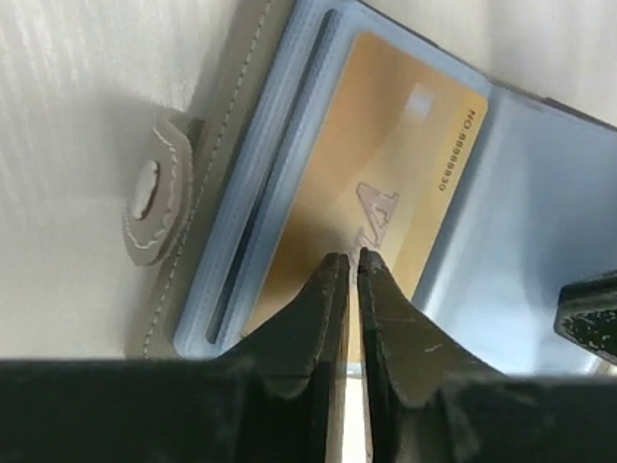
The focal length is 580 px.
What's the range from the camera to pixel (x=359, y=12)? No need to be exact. 13 cm.
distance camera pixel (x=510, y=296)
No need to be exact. 18 cm.
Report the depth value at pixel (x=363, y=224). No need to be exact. 15 cm.
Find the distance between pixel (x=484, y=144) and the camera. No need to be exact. 17 cm.
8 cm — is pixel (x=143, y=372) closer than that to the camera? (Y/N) Y.
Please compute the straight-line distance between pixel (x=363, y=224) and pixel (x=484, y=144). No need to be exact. 5 cm.
